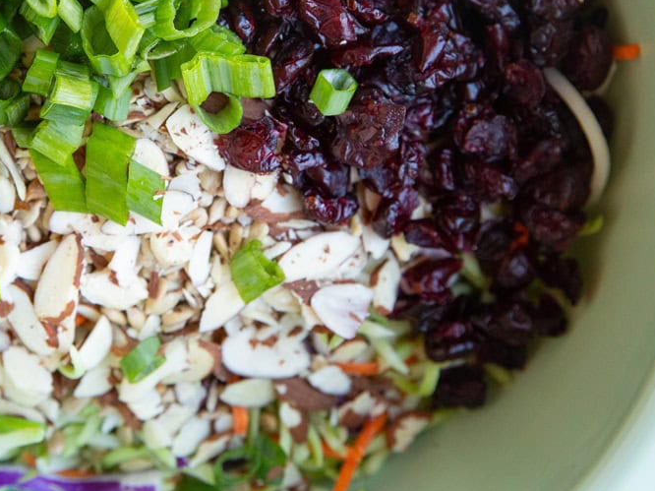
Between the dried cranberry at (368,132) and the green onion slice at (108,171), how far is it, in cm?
5 centimetres
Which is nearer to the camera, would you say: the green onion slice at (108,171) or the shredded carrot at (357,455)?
the green onion slice
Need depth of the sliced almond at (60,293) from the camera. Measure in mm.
243 millimetres
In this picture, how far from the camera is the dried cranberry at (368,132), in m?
0.23 metres
